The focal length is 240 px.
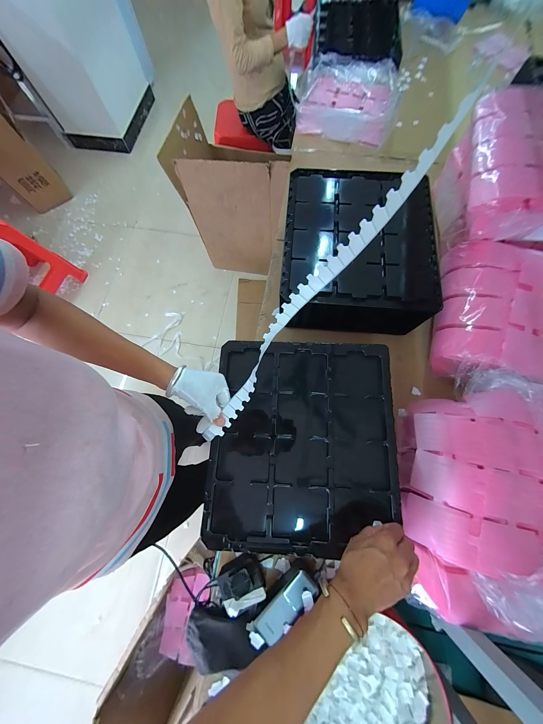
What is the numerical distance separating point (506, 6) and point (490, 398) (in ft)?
5.914

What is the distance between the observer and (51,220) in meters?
1.639

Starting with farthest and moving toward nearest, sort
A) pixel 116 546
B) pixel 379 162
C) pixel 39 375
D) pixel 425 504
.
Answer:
pixel 379 162 > pixel 425 504 > pixel 116 546 > pixel 39 375

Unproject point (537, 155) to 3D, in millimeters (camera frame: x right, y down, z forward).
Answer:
(543, -422, 482)

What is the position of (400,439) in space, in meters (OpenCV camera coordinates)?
(0.283, 0.169, 0.517)

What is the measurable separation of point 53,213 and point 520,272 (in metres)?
2.498

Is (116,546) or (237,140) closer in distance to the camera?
(116,546)

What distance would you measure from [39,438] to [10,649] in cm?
163.3

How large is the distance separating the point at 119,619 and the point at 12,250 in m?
1.568

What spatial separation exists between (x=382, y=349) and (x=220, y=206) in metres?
1.075

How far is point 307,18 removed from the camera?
2.836 feet

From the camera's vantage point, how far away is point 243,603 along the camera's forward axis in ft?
1.467

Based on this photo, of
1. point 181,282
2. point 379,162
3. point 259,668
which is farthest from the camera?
point 181,282

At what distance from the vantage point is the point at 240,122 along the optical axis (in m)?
1.143

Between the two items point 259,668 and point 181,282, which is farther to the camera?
point 181,282

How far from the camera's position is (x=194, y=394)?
399mm

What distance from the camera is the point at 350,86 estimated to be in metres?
0.906

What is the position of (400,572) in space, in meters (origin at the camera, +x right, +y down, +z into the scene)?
(0.167, 0.273, 0.306)

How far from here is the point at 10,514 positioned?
0.162 m

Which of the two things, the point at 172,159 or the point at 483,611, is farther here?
the point at 172,159

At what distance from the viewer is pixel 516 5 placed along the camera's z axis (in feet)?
3.319

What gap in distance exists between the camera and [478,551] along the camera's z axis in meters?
0.374

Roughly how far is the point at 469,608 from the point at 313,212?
796 millimetres
